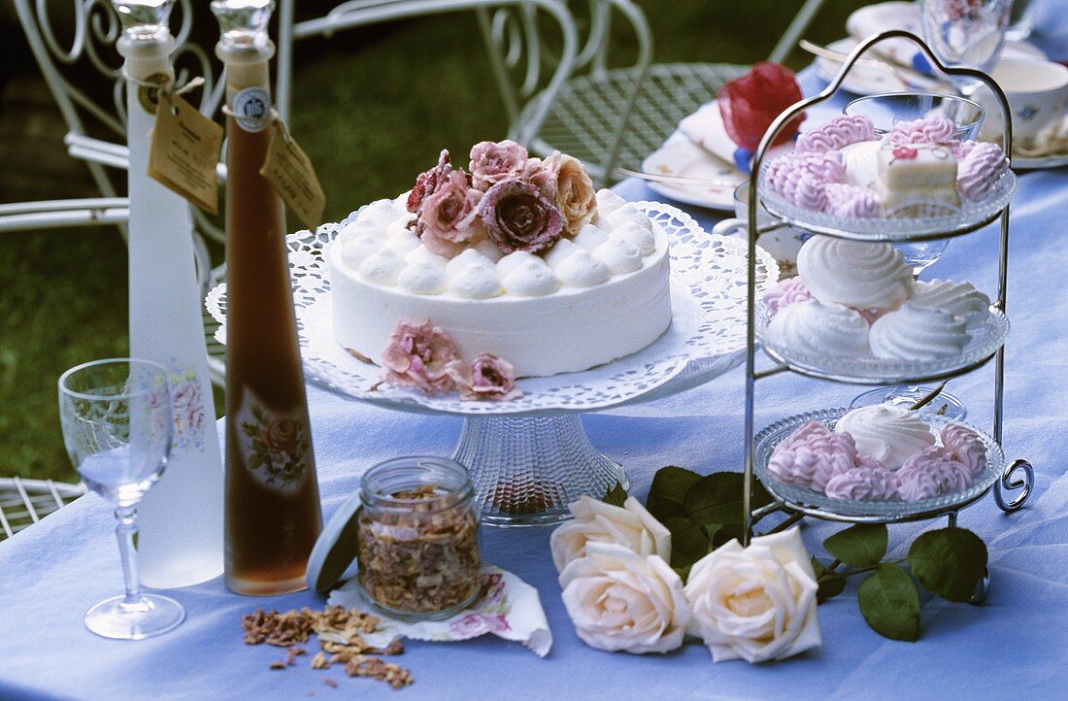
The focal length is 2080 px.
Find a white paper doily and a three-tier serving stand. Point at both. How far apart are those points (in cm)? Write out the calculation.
White paper doily: pixel (569, 390), depth ≈ 131.3 cm
Three-tier serving stand: pixel (1008, 470), depth ≈ 136.1 cm
Gap in the image plane ≈ 29.3 cm
Depth gap = 136.1 − 131.3 = 4.8 cm
Total distance = √(gap in the image plane² + depth gap²) = √(29.3² + 4.8²) = 29.7 cm
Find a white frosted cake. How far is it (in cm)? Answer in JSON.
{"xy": [502, 283], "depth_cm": 133.1}
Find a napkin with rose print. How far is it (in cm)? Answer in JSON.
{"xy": [476, 619], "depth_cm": 123.7}
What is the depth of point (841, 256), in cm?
125.9
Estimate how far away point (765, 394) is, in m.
1.55
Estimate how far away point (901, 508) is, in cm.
125.6
